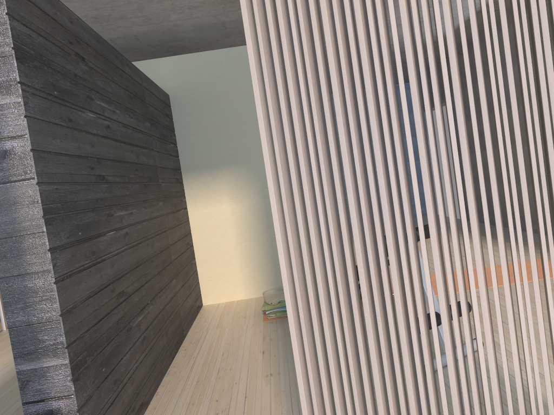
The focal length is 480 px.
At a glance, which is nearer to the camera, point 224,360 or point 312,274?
point 312,274

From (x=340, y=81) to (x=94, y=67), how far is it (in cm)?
183

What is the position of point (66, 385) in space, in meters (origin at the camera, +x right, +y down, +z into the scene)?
(-0.80, 0.68, 1.83)

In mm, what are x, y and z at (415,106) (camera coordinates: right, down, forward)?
(373, -271, 1288)

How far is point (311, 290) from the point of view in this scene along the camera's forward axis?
4.29ft

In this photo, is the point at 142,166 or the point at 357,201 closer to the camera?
the point at 357,201

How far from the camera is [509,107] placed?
6.21 metres

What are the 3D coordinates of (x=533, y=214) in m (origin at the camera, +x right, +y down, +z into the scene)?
(3.23, 0.09, 6.04)

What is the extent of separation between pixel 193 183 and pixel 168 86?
0.99 metres

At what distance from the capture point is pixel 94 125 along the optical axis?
8.19 ft

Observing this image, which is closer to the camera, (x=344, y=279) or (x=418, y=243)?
(x=344, y=279)

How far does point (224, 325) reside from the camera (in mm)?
4050

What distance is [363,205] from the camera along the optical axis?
1.30 metres

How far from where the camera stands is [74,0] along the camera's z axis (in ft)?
12.3

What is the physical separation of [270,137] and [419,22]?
1.67 ft

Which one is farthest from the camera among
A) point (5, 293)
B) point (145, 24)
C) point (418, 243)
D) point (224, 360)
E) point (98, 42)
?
point (418, 243)

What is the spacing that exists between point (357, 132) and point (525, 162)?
5561 mm

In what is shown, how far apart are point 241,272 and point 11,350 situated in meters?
2.19

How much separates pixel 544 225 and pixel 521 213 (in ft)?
1.73

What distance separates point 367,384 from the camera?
132cm

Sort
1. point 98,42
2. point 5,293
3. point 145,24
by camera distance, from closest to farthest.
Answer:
point 5,293, point 98,42, point 145,24

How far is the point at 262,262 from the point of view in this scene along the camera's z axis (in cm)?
486

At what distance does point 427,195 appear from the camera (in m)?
1.30
